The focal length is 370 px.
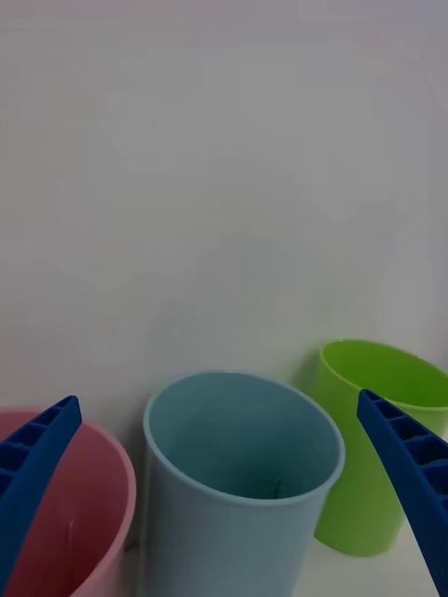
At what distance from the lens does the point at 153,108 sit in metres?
0.26

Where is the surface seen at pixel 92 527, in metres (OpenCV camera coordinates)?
(-0.100, 0.175, 0.280)

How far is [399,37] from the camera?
0.39 m

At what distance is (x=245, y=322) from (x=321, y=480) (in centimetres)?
16.8

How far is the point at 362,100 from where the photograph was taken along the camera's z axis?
0.39m

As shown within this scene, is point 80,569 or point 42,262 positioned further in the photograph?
point 80,569

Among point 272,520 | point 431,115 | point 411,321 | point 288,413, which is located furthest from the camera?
point 411,321

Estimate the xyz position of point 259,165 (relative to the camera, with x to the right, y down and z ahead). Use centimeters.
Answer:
(3.4, -12.4, 33.7)

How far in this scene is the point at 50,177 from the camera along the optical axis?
0.24 meters

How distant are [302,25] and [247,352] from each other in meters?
0.32

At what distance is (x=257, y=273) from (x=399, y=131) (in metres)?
0.26

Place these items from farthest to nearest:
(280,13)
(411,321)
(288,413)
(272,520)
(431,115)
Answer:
(411,321), (431,115), (288,413), (280,13), (272,520)

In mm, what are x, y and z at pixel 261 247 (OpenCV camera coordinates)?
(40, -54, 374)

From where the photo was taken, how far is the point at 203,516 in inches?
9.64

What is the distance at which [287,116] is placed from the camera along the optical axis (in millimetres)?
335

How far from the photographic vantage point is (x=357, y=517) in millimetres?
433

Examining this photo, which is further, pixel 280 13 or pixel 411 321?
pixel 411 321

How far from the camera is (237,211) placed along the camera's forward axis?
0.34m

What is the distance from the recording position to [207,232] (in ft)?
1.08

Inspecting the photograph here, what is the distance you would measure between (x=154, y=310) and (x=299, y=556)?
9.13 inches

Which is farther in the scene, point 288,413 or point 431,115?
point 431,115

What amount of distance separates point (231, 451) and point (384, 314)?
336 mm

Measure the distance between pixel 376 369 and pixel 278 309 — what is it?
195 millimetres
